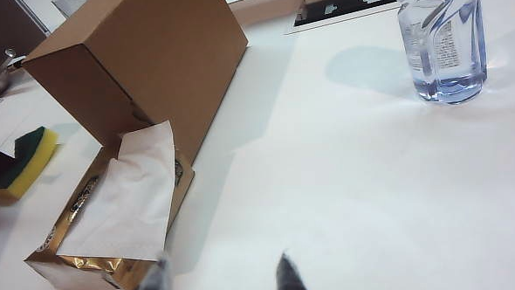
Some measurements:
What forward advance puts the fingertips level with the box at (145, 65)?

29.0 centimetres.

Does the bottle lie left or right of the jaws?

Right.

How far does the tissue pack sit to either side of the jaws?

Left 12.4 centimetres.

